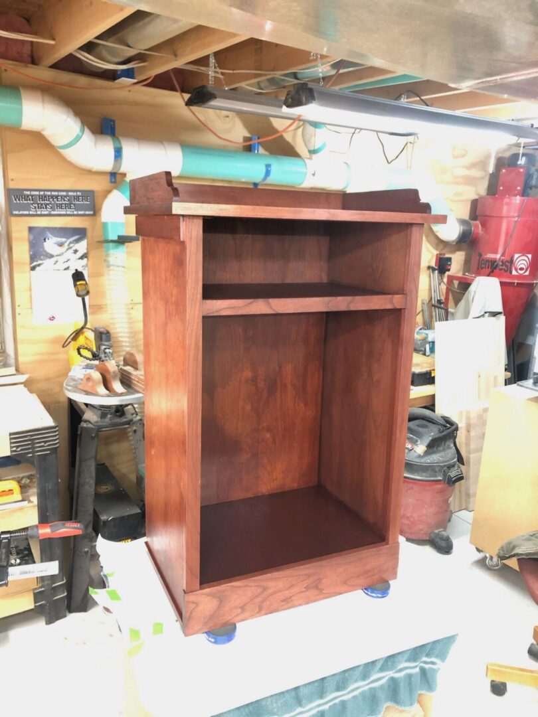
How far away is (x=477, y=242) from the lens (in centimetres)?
411

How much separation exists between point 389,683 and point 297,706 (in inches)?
8.2

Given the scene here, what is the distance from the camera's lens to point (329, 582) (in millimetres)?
1094

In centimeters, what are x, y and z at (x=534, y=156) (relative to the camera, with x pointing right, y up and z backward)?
(199, 152, -423)

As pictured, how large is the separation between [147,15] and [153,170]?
72 cm

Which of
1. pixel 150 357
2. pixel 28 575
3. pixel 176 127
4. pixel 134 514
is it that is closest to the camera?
pixel 150 357

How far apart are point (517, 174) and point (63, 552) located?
3735 mm

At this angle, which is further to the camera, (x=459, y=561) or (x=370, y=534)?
(x=459, y=561)

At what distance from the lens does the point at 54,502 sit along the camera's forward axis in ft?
7.04

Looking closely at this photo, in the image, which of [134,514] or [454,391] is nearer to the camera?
[134,514]

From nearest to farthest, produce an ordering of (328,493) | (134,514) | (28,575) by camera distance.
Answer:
(328,493) < (28,575) < (134,514)

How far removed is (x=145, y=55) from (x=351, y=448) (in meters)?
1.98

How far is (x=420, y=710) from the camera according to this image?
123cm

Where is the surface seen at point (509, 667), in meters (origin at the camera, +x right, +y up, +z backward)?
(0.83, -1.07, -1.94)

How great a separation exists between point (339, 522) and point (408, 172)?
2.82m

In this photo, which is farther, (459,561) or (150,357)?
(459,561)

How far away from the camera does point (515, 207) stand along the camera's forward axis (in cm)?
387

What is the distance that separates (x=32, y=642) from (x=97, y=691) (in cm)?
39

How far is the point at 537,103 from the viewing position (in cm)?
134

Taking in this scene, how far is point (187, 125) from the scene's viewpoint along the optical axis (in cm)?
279

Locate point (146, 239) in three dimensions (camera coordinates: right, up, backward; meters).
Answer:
(-0.24, 0.23, -1.10)

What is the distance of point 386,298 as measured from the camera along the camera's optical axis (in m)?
1.03

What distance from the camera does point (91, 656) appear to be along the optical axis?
2.15 m
